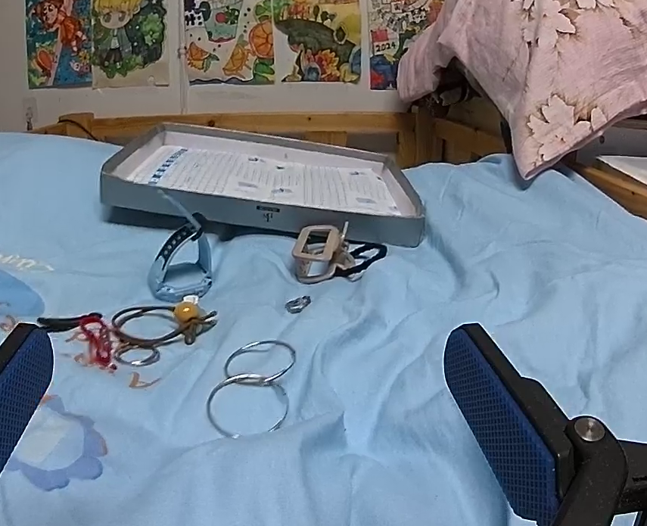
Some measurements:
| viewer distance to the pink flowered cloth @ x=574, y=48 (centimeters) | 54.4 |
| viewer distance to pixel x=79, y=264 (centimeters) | 39.2 |
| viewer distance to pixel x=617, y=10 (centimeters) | 54.6 |
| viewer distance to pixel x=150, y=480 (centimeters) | 19.4 |
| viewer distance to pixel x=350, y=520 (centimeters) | 18.0 |
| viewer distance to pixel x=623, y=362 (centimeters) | 24.1 |
